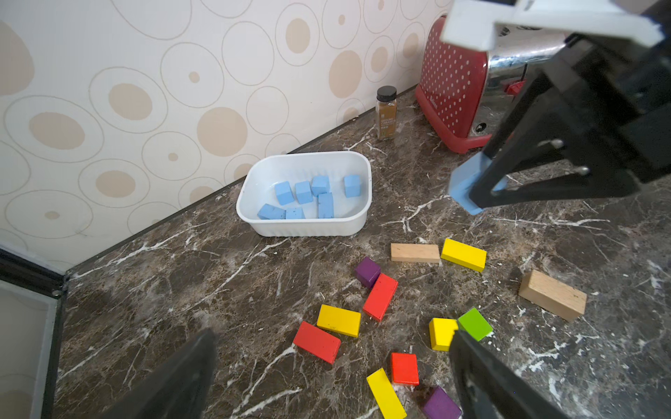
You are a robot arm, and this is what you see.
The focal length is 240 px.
Compared with the fingertips, the red block at (313,339) sits off to the side by 2.7 cm to the left.
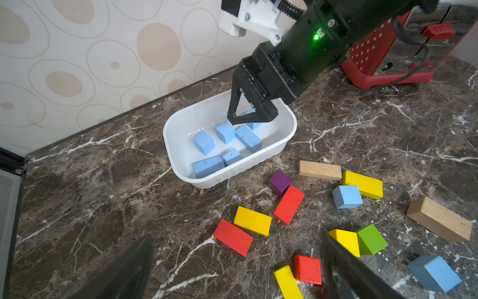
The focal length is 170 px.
Compared with the fingertips, the yellow cube at (249,219) sits off to the side by 2.1 cm to the right.
